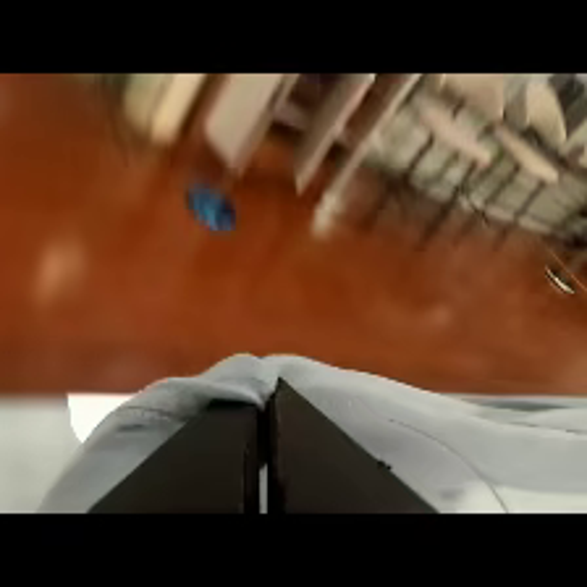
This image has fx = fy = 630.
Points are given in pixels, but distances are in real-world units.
Straight-line distance, pixel (43, 478) to pixel (263, 192): 1.68 metres.
Depth-wise, of pixel (87, 163) and pixel (263, 192), the nearer is pixel (87, 163).
Comparing how far pixel (43, 478) and pixel (155, 166) are from the camera, the farther is pixel (155, 166).
Of pixel (169, 260) and pixel (69, 415), the shallower in depth is pixel (69, 415).
In this image, the depth of pixel (66, 425) is roughly 0.73 metres.
The 3D distance between pixel (66, 425) and pixel (169, 260) comes to 0.99 metres.
